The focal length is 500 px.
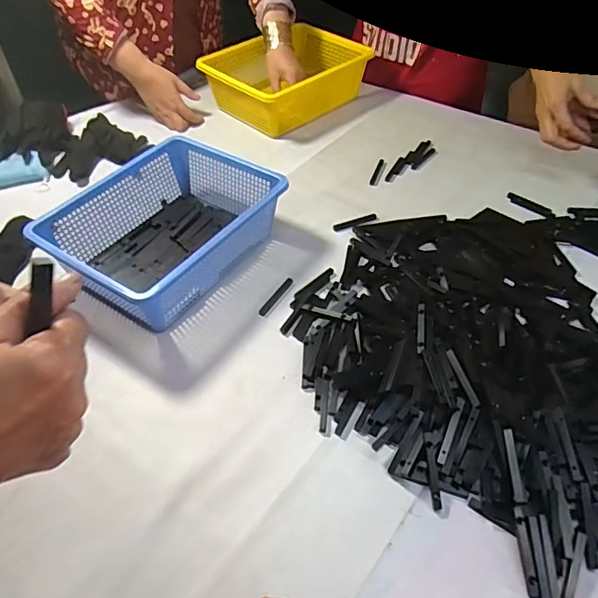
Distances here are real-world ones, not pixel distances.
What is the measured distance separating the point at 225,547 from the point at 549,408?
1.235 feet

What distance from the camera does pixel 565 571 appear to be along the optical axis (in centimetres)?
46.9

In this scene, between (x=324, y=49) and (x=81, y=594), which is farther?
(x=324, y=49)

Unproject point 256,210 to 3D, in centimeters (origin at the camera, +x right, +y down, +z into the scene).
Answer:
(-6.1, -12.8, 72.7)

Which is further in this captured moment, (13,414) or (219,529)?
(219,529)

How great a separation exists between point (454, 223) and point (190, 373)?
49.0 cm

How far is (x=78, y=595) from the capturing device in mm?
471

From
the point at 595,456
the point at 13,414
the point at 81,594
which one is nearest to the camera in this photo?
the point at 13,414

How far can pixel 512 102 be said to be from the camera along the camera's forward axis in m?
1.111

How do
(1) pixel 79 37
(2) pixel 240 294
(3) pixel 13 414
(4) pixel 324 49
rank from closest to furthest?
(3) pixel 13 414
(2) pixel 240 294
(1) pixel 79 37
(4) pixel 324 49

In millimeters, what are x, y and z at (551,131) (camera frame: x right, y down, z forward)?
(413, -273, 823)

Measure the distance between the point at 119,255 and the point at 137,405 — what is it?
274 mm

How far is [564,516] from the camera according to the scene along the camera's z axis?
497mm

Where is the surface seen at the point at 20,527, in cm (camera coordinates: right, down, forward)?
(-28.3, 23.3, 51.2)

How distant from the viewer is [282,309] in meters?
0.710

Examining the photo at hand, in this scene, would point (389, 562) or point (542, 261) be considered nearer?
point (389, 562)

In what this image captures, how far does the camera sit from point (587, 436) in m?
0.547

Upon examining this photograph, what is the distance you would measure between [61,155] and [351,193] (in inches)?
23.33

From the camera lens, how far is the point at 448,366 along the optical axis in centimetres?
58.9

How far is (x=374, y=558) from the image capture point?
493mm

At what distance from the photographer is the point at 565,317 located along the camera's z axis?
2.245 ft

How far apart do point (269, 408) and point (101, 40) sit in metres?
0.910

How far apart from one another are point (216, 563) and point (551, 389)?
0.404 meters
